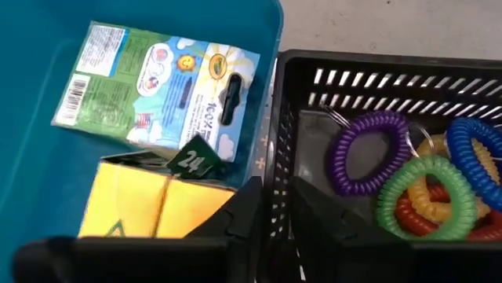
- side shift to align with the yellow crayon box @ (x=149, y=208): Left by 4.8cm.
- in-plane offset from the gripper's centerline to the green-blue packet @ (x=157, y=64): Left by 6.7cm, up by 4.6cm.
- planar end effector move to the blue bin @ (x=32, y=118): Left by 16.6cm, up by 0.9cm.
